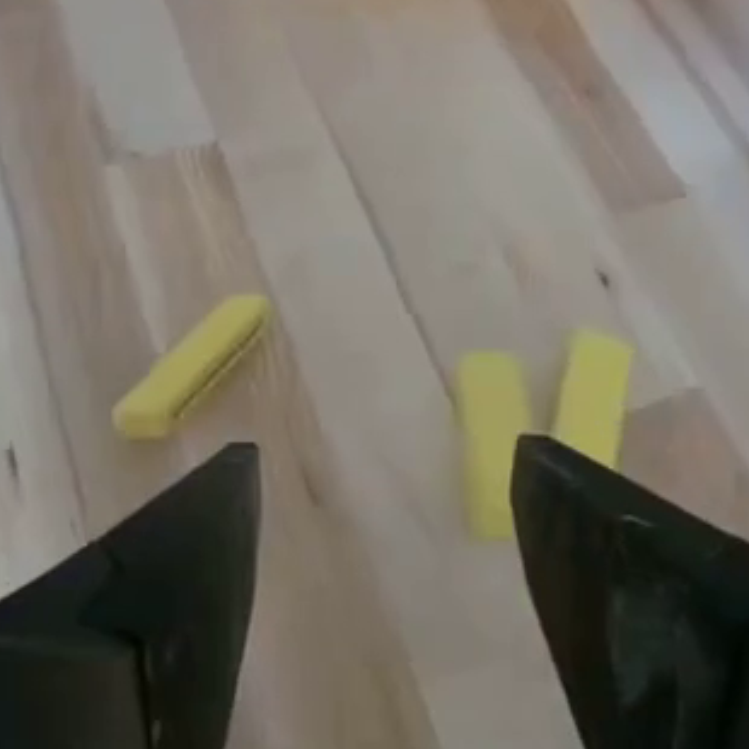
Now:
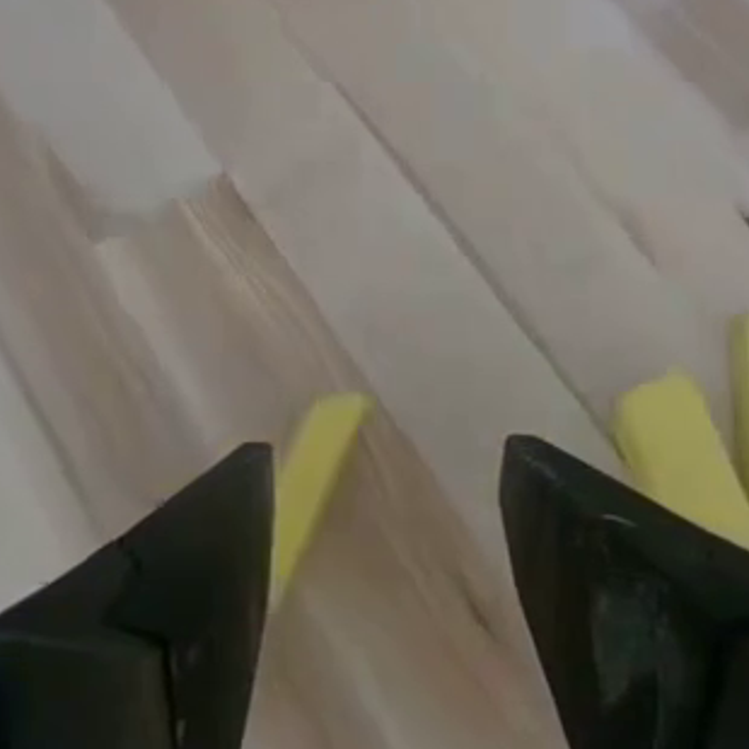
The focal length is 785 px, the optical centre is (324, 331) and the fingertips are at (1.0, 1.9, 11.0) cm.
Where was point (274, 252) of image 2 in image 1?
[234, 202]
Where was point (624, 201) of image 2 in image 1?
[510, 239]
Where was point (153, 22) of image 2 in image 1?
[197, 32]
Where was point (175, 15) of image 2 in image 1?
[215, 31]
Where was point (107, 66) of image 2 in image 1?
[154, 52]
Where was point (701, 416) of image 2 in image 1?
[515, 384]
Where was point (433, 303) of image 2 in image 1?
[344, 266]
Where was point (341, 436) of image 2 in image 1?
[244, 328]
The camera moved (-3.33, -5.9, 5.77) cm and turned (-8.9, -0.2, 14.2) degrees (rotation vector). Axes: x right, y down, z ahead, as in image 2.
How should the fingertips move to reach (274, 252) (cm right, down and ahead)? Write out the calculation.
In image 1: (234, 202)
Lens distortion: small
With the camera's turn undone = (234, 202) rotated by (8.9, 0.2, -14.2) degrees = (188, 101)
Shift in y = 101 - 252 = -151 px
Pixels from centre = 101 - 331 = -230 px
Depth = (focal length * move down - pixels from centre * move ahead) / shift = (785 * (-5.9) - (-230) * 5.77) / (-151) = (-4631.5 - (-1327.1)) / (-151) = -3304.4 / (-151) = 21.9 cm
Right of the camera = (x - centre x) * depth / focal length = (274 - 324) * 21.9 / 785 = -1.4 cm
Down from the camera = (y - centre y) * depth / focal length = (252 - 331) * 21.9 / 785 = -2.2 cm
Offset = (right, down, depth) - fingertips = (-1.4, -2.2, 21.9) - (1.0, 1.9, 11.0) = (-2.4, -4.1, 10.9) cm
Would the fingertips close on that exact spot? no
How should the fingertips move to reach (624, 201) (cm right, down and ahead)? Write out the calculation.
In image 1: (510, 239)
Lens distortion: small
With the camera's turn undone = (510, 239) rotated by (8.9, 0.2, -14.2) degrees = (475, 68)
Shift in x = 475 - 624 = -149 px
Pixels from centre = 475 - 324 = 151 px
Depth = (focal length * move right - pixels from centre * move ahead) / shift = (785 * (-3.33) - 151 * 5.77) / (-149) = (-2614.05 - 871.27) / (-149) = -3485.32 / (-149) = 23.4 cm
Right of the camera = (x - centre x) * depth / focal length = (624 - 324) * 23.4 / 785 = 8.9 cm
Down from the camera = (y - centre y) * depth / focal length = (201 - 331) * 23.4 / 785 = -3.9 cm
Offset = (right, down, depth) - fingertips = (8.9, -3.9, 23.4) - (1.0, 1.9, 11.0) = (7.9, -5.8, 12.4) cm
Would the fingertips close on that exact spot? no
